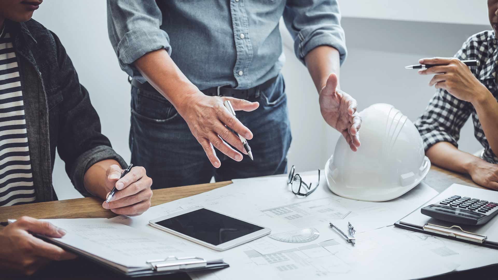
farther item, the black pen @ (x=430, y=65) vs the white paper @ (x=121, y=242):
black pen
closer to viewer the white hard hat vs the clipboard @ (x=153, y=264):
clipboard
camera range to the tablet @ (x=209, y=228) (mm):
893
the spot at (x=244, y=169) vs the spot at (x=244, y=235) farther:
spot at (x=244, y=169)
